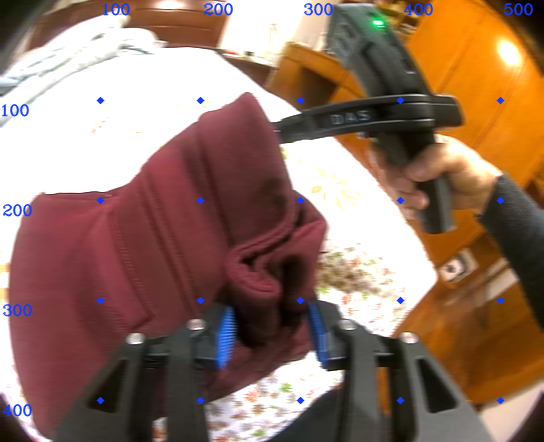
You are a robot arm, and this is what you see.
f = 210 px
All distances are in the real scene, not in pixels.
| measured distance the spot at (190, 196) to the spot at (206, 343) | 7.7cm |
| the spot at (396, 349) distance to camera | 6.2cm |
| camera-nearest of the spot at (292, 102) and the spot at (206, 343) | the spot at (206, 343) |
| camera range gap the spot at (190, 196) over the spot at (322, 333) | 3.5cm |
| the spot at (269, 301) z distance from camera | 8.8cm |
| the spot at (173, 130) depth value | 31.9cm |
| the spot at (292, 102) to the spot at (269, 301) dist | 209.2cm |
